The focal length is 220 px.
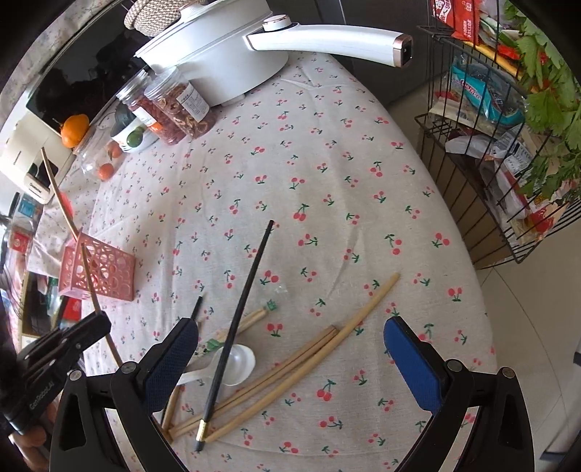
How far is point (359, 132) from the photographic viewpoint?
211 mm

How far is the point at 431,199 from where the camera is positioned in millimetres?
166

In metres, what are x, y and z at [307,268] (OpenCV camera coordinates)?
(0.012, 0.011, 0.187)

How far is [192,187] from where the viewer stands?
261mm

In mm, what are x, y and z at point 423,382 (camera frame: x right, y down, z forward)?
(51, 49, 65)

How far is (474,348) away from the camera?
0.121 meters

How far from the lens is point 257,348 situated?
0.585ft

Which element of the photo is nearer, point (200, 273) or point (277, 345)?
point (277, 345)

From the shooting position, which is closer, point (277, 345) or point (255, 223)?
point (277, 345)

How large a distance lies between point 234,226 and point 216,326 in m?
0.102

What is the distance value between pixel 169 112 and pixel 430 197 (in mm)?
344

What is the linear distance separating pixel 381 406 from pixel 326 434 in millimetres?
49

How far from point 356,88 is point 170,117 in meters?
0.270

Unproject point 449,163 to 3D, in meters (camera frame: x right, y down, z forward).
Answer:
(0.266, -0.157, 0.288)

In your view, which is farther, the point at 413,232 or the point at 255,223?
the point at 255,223

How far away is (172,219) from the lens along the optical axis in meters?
0.258

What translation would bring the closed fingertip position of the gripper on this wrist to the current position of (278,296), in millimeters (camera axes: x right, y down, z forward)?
(-13, -2, 58)

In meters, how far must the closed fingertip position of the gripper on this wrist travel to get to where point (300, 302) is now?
0.051

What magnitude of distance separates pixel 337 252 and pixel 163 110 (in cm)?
30.7

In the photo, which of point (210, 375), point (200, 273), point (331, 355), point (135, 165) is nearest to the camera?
point (331, 355)

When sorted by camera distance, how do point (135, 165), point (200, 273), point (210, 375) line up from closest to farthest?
point (210, 375), point (200, 273), point (135, 165)

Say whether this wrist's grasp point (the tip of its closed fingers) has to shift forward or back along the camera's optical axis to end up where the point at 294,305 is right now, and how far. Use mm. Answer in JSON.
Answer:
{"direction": "forward", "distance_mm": 51}

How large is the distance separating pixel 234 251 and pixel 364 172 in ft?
0.484

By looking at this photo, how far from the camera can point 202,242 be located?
9.06 inches

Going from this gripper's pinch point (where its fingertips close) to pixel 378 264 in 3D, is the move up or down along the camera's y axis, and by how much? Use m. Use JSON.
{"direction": "up", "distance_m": 0.029}

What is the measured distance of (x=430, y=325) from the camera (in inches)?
5.48

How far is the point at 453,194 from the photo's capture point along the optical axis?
32.1 centimetres
